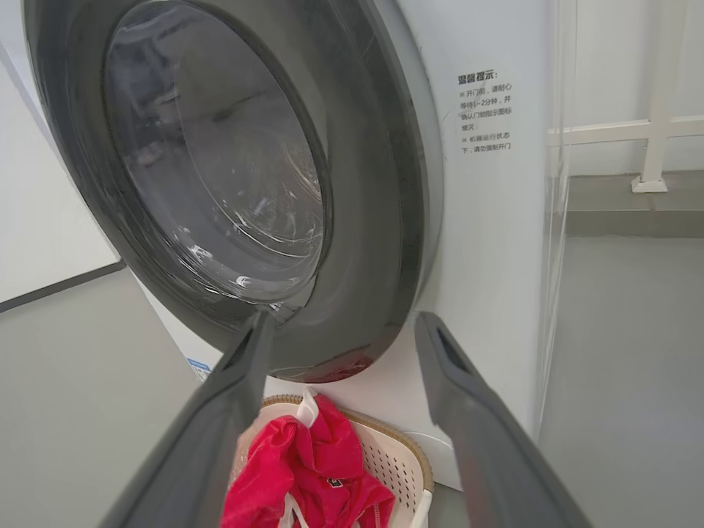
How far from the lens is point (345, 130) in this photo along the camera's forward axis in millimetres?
223

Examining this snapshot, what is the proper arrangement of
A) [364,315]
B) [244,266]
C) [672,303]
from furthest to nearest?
[672,303], [244,266], [364,315]

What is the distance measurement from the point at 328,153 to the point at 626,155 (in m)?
1.03

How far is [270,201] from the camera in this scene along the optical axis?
0.41 metres

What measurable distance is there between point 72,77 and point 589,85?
1.06m

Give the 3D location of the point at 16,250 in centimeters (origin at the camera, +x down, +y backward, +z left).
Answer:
(-5.3, -132.4, 132.7)

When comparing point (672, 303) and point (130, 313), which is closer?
point (672, 303)

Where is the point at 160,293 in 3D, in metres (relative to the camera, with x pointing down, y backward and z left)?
(0.041, -0.488, 0.267)

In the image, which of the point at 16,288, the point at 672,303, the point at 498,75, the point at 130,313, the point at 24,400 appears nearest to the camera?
the point at 498,75

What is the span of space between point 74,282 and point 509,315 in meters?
1.79

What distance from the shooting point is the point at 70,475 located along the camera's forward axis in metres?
0.66

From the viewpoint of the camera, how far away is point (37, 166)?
4.289ft

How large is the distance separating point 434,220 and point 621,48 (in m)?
0.94

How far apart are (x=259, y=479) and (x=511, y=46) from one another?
1.457 feet

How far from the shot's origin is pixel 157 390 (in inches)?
32.01

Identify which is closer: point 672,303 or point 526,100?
point 526,100

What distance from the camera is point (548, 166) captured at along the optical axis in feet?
0.73

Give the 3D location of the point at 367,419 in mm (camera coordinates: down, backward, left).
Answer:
(197, -460, -19)

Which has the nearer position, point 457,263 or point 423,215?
point 423,215

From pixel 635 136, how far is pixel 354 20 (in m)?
0.97

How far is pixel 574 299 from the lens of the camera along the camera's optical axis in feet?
2.50

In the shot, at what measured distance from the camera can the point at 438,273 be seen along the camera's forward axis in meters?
0.30

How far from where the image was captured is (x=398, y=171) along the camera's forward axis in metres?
0.22
